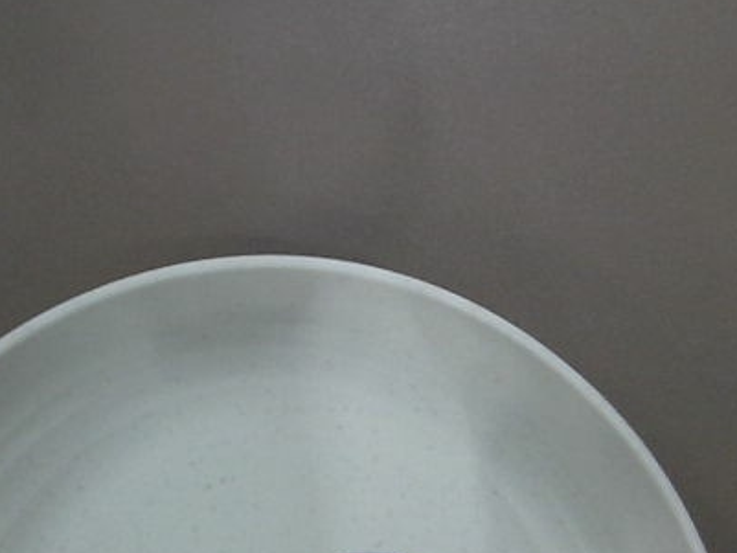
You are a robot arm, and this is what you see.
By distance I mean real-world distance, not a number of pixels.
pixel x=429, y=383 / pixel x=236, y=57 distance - 10 centimetres
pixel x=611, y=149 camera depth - 23 centimetres
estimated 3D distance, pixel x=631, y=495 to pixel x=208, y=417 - 10 centimetres
